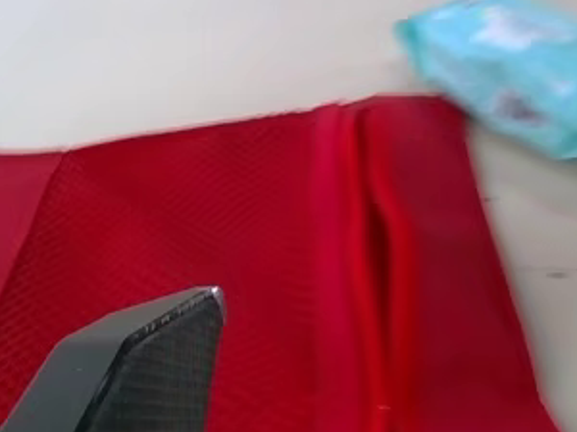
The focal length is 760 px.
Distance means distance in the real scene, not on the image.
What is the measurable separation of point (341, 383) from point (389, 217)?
0.055m

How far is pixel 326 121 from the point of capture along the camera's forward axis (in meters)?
0.265

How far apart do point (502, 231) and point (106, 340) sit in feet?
0.500

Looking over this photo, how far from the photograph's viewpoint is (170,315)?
0.292 feet

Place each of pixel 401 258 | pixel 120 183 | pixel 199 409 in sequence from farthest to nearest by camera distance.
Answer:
pixel 120 183
pixel 401 258
pixel 199 409

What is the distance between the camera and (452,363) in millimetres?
176

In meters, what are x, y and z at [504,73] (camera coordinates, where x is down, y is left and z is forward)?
(-0.045, -0.069, 0.233)

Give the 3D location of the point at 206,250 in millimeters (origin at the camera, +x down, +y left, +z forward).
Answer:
(11, 24, 234)

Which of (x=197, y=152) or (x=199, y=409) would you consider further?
(x=197, y=152)

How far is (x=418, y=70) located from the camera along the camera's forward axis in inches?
10.70

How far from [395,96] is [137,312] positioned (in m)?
0.193

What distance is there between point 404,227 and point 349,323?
0.035 meters

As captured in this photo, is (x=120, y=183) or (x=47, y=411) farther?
(x=120, y=183)

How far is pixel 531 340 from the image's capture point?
7.06 inches

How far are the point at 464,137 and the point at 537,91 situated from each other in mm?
31

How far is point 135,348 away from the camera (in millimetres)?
78

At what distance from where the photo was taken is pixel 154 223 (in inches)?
9.86

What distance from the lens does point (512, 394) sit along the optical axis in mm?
168

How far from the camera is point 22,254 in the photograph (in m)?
0.257

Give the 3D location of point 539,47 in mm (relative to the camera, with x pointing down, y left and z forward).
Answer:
(-54, -80, 232)

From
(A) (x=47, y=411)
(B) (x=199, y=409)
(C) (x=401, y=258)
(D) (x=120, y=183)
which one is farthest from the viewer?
(D) (x=120, y=183)

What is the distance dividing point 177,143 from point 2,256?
0.069 m
